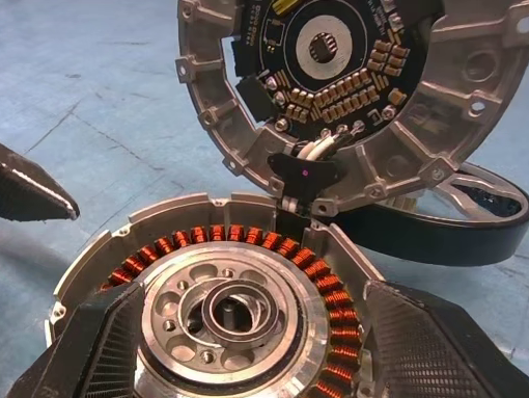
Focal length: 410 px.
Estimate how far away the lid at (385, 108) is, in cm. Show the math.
Actual size ≈ 8.6 cm
Endpoints: (196, 108), (505, 108)
Apparent size = 505 − 196 = 309 px
Depth = focal length × actual size ÷ apparent size = 410 × 8.6 ÷ 309 = 11.4 cm
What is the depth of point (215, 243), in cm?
13.5
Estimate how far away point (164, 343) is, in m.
0.11
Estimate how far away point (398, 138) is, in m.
0.11
